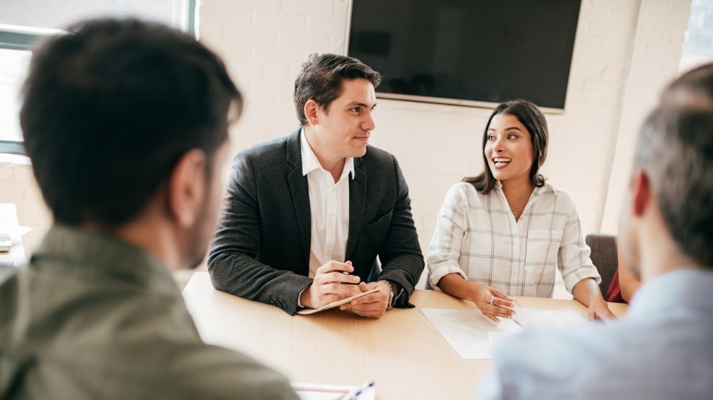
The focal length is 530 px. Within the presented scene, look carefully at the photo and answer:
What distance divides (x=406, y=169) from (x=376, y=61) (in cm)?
62

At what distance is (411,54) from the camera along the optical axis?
285 cm

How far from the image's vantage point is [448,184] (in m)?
3.05

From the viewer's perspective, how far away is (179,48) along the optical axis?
61 centimetres

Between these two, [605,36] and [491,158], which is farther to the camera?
[605,36]

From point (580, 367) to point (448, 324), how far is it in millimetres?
917

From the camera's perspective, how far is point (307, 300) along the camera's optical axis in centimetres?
145

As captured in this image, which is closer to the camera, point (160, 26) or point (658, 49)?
point (160, 26)

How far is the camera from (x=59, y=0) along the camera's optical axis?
284cm

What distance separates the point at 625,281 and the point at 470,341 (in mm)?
800

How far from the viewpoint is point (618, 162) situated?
3189mm

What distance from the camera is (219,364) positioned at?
0.55 m

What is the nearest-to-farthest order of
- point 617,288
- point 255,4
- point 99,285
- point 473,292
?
1. point 99,285
2. point 473,292
3. point 617,288
4. point 255,4

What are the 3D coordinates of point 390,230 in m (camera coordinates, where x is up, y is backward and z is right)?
(-0.11, -1.95, 0.12)

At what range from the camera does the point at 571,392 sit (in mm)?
536

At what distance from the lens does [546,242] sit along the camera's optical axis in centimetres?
200

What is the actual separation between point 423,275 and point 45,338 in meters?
2.81

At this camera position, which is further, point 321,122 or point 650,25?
point 650,25

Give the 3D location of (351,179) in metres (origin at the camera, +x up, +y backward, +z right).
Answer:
(0.07, -1.92, -0.02)

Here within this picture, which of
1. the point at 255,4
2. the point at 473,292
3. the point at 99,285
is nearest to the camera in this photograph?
the point at 99,285

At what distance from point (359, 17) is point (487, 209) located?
1.32 meters

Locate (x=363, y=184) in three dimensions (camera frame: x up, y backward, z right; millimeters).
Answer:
(58, -1915, 26)

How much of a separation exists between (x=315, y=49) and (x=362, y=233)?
134 centimetres
